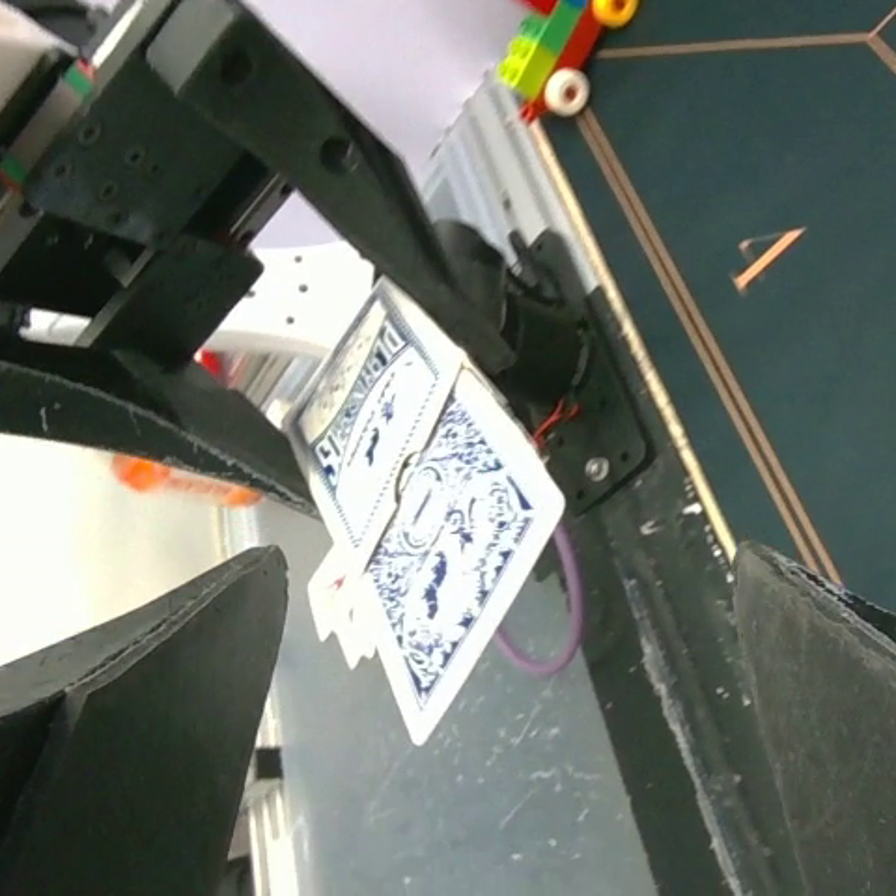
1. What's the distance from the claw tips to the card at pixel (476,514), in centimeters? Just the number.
2.6
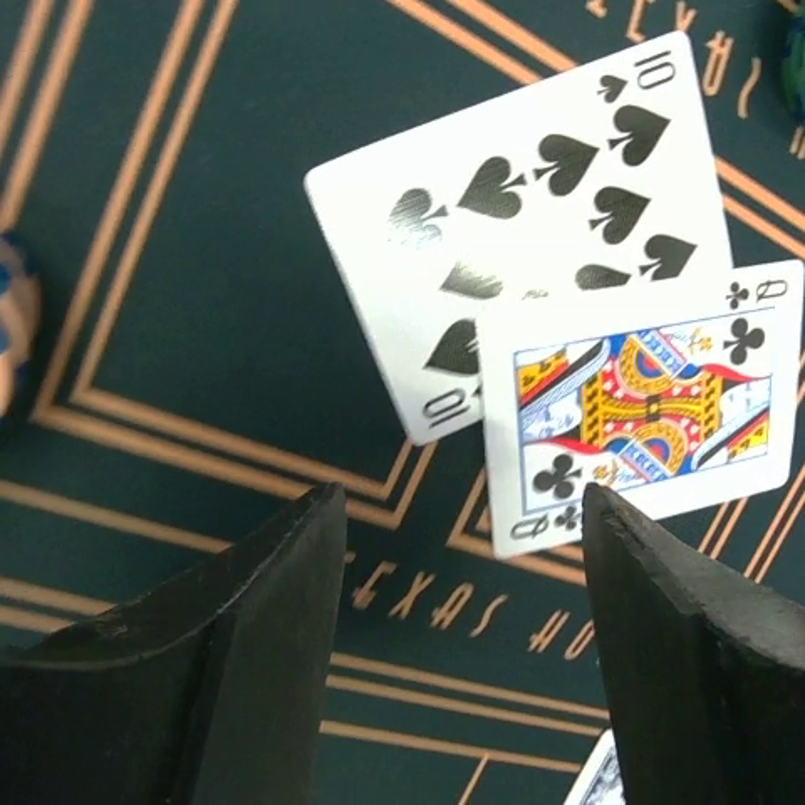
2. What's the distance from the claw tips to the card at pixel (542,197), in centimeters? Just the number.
7.5
